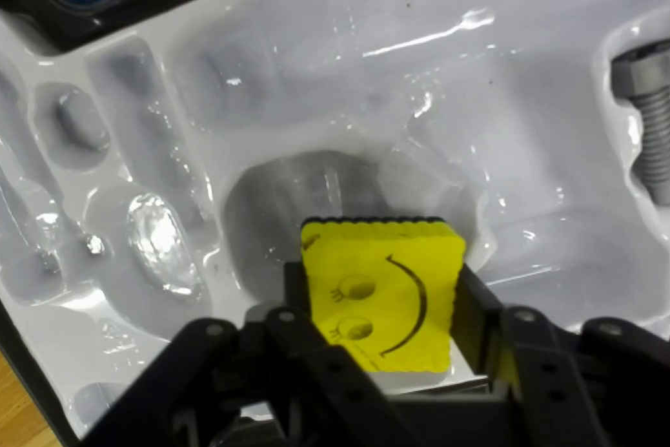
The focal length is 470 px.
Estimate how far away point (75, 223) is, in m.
0.176
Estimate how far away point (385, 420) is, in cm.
8.0
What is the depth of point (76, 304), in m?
0.179
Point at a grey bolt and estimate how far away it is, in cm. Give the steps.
Location: (656, 119)
Edge pixels: (649, 43), (649, 193)
Apparent size = 193 - 43 = 150 px
Actual size ~ 4.8 cm
Distance from the camera = focal length * actual size / apparent size = 470 * 4.8 / 150 = 15.0 cm
